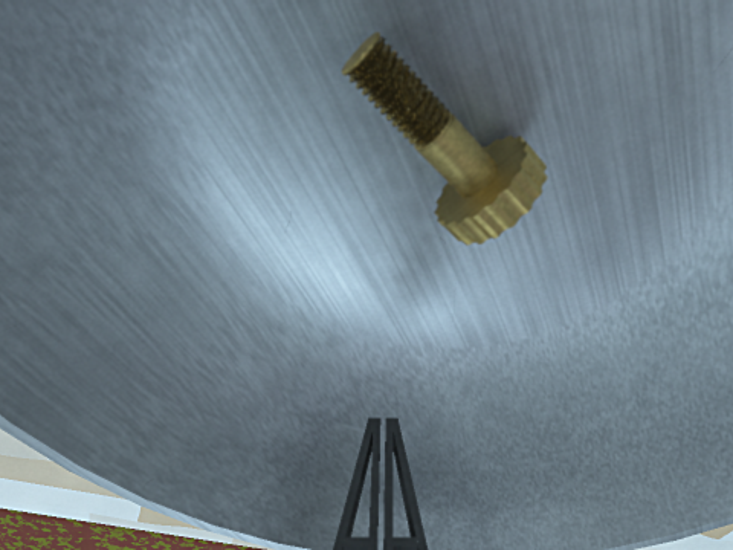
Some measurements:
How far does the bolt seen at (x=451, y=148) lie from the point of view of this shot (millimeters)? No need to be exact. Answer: 77 mm
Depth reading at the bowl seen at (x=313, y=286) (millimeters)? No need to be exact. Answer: 112 mm
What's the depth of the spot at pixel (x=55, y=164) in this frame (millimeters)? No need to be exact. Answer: 84 mm
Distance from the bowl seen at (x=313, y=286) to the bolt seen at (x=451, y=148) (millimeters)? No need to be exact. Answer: 48 mm
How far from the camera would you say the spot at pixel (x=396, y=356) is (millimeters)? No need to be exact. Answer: 121 mm
